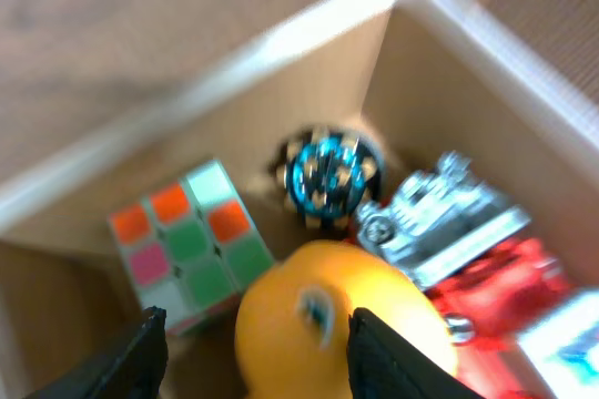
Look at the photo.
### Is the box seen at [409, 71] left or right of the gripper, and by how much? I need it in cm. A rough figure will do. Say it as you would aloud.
Eight centimetres right

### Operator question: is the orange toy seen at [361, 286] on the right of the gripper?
Yes

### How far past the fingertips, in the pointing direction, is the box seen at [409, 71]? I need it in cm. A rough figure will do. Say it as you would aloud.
Eleven centimetres

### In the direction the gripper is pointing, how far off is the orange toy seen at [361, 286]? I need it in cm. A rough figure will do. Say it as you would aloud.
One centimetre

